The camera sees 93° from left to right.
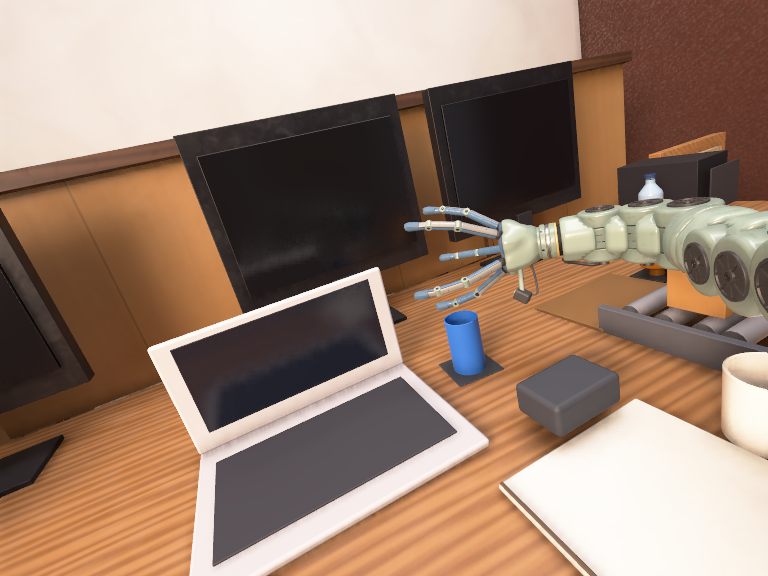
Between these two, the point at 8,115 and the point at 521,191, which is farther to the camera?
the point at 8,115

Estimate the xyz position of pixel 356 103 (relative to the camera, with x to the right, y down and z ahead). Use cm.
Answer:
(-6.9, -46.2, 91.9)

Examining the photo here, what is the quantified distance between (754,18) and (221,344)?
2.366 meters

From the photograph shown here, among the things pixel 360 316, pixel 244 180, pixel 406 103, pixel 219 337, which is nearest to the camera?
pixel 219 337

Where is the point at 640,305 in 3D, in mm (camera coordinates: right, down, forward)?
(492, 34, 704)

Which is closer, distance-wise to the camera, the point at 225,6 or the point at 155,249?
the point at 155,249

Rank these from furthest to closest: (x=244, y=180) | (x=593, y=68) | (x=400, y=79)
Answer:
1. (x=400, y=79)
2. (x=593, y=68)
3. (x=244, y=180)

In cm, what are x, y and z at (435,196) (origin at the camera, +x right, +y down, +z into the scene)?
(17.6, -31.3, 125.6)

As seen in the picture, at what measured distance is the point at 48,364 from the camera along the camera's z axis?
0.741 m

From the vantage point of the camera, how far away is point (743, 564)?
33.0 centimetres

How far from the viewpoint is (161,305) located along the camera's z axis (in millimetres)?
998

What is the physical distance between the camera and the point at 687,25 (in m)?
1.727

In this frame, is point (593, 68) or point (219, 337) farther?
point (593, 68)

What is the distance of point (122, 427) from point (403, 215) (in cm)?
86.0

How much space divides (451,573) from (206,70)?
1.817m

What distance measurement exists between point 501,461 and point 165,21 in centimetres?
186.1

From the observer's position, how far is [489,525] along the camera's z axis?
0.428 metres

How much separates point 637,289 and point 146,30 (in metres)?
1.877

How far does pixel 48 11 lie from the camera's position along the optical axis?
128.9cm

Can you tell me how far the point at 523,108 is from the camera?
1128mm

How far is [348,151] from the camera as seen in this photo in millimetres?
928

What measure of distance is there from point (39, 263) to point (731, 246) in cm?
126.0

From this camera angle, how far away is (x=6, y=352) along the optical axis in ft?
2.332
